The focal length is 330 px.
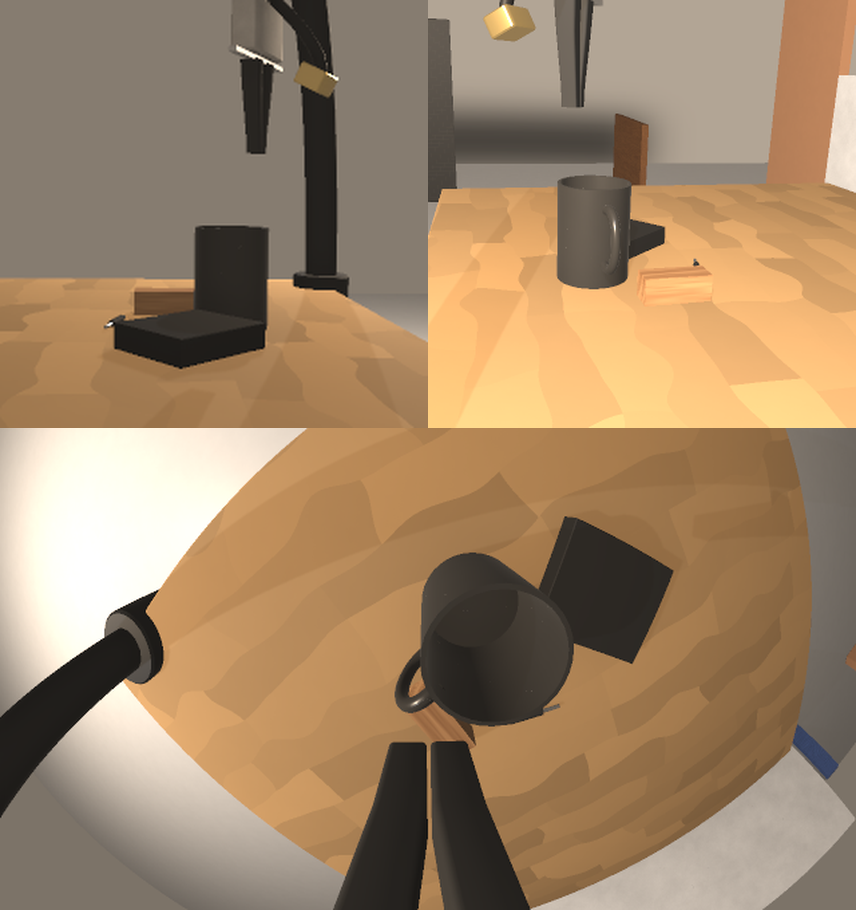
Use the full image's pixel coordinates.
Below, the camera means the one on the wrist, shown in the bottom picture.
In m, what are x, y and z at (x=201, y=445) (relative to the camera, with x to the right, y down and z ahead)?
(-0.688, -0.676, 0.678)

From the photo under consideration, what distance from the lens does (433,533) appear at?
0.239 m

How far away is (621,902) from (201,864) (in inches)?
104.06

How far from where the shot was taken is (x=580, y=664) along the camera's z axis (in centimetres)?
29.2

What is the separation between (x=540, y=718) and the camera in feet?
1.052

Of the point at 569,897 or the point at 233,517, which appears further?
the point at 569,897

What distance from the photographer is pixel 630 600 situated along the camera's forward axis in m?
0.238

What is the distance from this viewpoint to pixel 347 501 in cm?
22.6

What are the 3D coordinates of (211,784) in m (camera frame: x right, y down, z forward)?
(-1.066, 0.567, 1.316)

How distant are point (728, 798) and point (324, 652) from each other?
758mm

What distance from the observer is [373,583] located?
257 millimetres

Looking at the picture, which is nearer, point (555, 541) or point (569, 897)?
point (555, 541)

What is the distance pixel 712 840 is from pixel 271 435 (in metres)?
1.430

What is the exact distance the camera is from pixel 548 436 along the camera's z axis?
20.1cm

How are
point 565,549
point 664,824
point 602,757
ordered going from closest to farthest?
point 565,549, point 602,757, point 664,824

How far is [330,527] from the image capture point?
0.772ft

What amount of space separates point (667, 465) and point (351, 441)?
0.272 m
